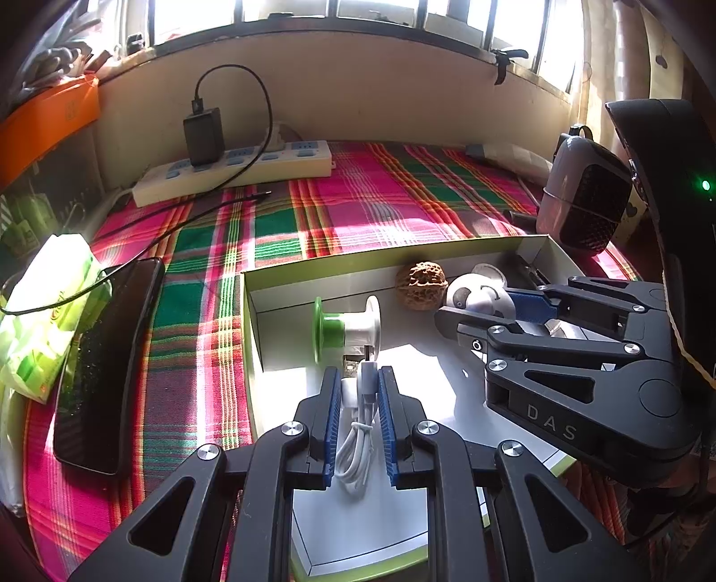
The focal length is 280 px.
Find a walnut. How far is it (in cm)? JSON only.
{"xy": [421, 284], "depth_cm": 15.4}
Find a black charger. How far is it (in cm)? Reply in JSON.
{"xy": [203, 137], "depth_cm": 23.4}
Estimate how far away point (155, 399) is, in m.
0.118
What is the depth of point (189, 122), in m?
0.213
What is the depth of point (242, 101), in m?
0.296
